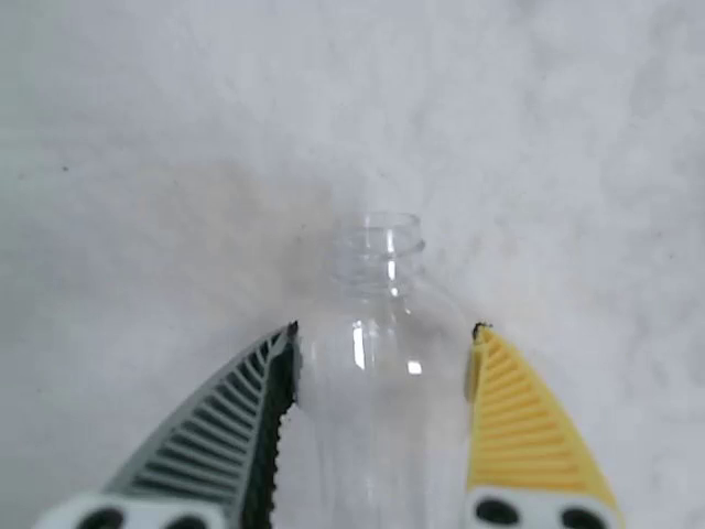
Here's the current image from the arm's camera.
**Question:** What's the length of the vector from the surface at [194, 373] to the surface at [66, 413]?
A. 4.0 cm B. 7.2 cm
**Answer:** A.

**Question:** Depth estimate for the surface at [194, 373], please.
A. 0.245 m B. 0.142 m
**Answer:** B.

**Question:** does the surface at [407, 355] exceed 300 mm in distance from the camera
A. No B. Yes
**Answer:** A.

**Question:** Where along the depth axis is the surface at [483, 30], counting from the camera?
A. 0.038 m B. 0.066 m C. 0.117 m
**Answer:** C.

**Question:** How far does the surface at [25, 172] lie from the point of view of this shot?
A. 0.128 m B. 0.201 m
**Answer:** A.

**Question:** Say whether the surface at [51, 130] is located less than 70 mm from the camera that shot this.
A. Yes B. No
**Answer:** B.

